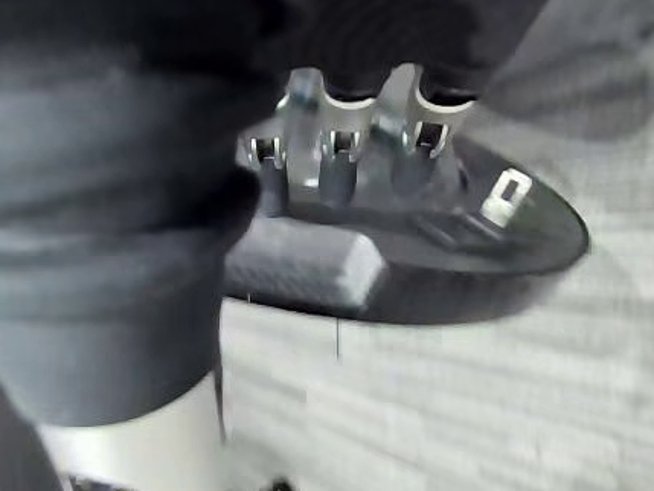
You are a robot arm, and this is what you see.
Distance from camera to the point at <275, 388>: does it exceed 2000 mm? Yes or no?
No

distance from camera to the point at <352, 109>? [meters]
0.130

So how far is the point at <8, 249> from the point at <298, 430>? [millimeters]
1092

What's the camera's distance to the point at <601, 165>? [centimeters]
54.6

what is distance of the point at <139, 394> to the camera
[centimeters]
6.4

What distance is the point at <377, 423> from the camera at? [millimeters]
862

